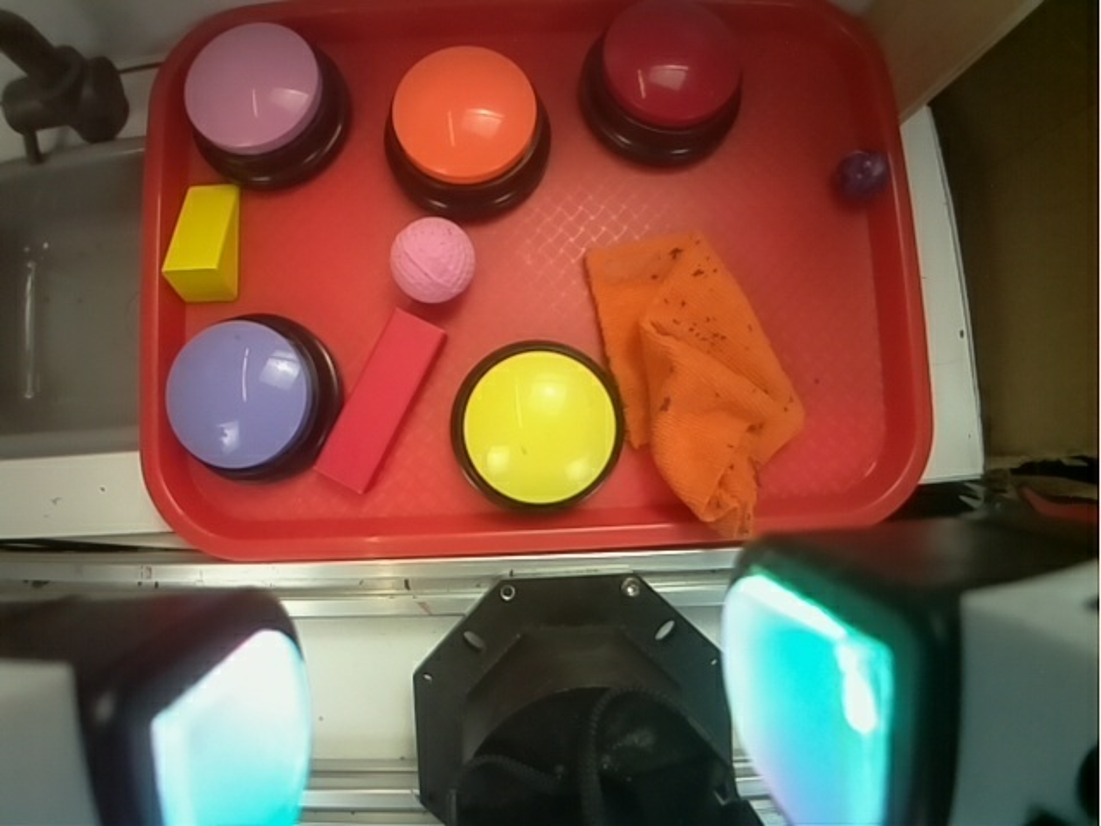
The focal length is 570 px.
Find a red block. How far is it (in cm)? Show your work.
Position in the image: (381, 400)
Opposite edges: (338, 484), (420, 321)
Size in the image = √((420 - 338)² + (484 - 321)²) = 182 px
Physical size ≈ 8.9 cm
Depth = focal length × physical size / size in the image = 570 × 8.9 / 182 = 27.9 cm
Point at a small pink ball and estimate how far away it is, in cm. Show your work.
Position in the image: (432, 262)
Opposite edges: (433, 217), (433, 303)
Size in the image = 303 - 217 = 86 px
Physical size ≈ 4.0 cm
Depth = focal length × physical size / size in the image = 570 × 4.0 / 86 = 26.5 cm
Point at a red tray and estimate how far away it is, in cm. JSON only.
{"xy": [893, 345], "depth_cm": 29.4}
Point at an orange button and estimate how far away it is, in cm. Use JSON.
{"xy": [463, 112], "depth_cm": 26.3}
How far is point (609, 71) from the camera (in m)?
0.270
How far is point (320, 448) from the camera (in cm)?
27.7
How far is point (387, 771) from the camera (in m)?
0.273
